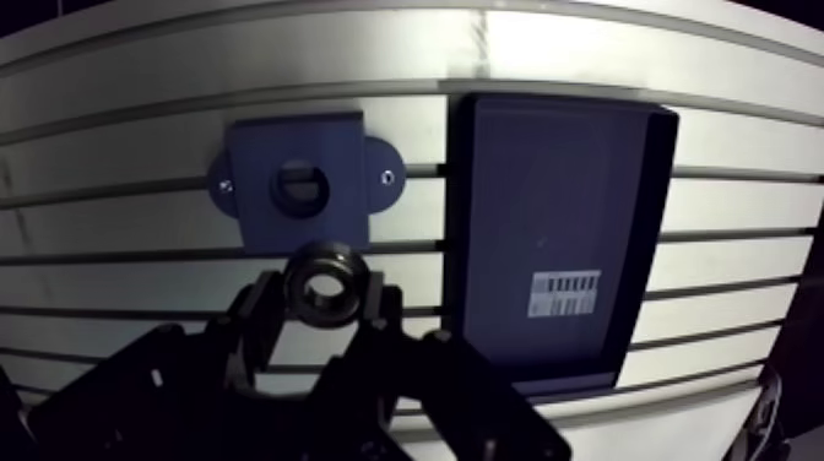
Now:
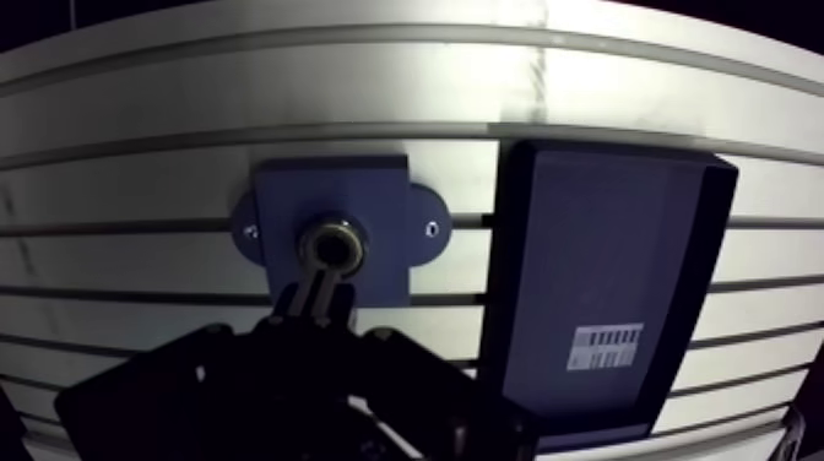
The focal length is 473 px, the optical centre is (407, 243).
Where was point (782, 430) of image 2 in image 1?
[758, 389]
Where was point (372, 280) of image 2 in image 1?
[334, 228]
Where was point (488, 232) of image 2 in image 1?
[442, 181]
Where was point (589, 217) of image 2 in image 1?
[536, 165]
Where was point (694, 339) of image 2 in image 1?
[650, 289]
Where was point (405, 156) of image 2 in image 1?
[360, 112]
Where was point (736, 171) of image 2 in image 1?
[676, 117]
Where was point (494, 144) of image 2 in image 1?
[443, 98]
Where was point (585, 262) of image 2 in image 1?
[536, 209]
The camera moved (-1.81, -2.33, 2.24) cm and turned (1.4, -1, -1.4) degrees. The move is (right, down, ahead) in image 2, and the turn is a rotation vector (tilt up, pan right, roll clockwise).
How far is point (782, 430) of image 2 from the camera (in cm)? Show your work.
Same point in image 1: (758, 389)
Lens distortion: too large to triangulate
Estimated depth: about 34.6 cm
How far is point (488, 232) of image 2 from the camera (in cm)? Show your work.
Same point in image 1: (442, 181)
Lens distortion: small
With the camera's turn undone = (442, 181) rotated by (-1.4, 1, 1.4) degrees = (452, 194)
Shift in y = 194 - 232 = -38 px
Pixels from centre = 194 - 243 = -49 px
Depth = (focal length * move down - pixels from centre * move ahead) / shift = (473 * (-2.33) - (-49) * 2.24) / (-38) = (-1102.09 - (-109.76)) / (-38) = -992.33 / (-38) = 26.1 cm
